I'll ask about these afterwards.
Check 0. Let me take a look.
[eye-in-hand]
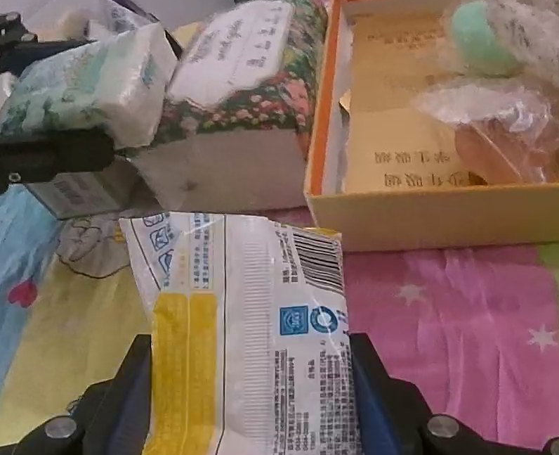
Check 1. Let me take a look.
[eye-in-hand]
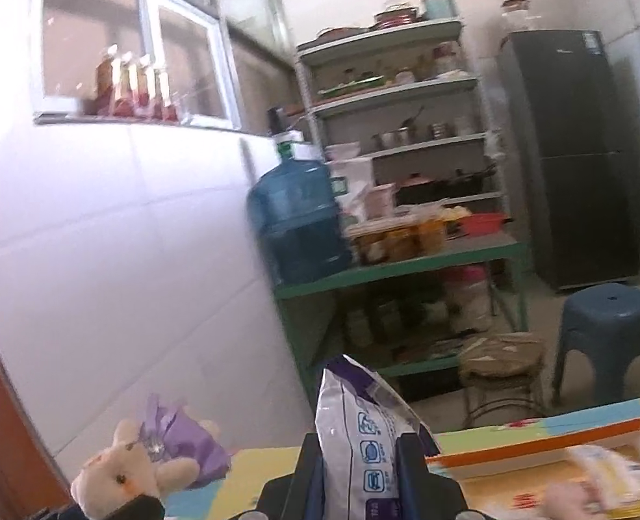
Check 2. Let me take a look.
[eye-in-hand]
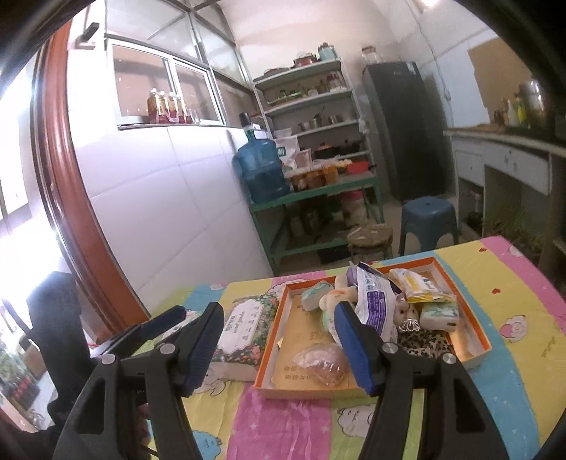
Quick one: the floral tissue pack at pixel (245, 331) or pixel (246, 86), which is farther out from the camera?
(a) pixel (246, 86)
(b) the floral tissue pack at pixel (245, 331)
a
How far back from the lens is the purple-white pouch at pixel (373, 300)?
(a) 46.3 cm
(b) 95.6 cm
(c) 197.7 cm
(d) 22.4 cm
d
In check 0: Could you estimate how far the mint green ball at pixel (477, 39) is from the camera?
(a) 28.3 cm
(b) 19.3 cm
b
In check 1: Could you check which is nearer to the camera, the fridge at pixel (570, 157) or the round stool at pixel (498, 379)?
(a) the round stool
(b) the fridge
a
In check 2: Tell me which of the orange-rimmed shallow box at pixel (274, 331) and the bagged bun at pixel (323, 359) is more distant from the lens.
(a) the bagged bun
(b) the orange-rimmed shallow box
b
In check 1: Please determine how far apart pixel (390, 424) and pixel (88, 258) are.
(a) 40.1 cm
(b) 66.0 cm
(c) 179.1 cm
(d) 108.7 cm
b
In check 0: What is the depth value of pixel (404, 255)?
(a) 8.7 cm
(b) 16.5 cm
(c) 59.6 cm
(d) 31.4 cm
b
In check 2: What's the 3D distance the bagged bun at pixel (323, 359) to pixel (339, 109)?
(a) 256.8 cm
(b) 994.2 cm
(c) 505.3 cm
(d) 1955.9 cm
a
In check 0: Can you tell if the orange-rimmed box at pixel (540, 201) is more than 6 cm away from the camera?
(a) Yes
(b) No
a
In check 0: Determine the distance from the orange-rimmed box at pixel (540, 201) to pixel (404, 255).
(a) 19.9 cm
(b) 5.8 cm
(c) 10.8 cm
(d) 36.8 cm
b
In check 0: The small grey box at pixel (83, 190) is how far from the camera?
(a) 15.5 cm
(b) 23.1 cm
b
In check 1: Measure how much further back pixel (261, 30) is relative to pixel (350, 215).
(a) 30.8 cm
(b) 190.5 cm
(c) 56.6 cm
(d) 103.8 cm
c
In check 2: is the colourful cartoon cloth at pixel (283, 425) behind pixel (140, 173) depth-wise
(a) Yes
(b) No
b
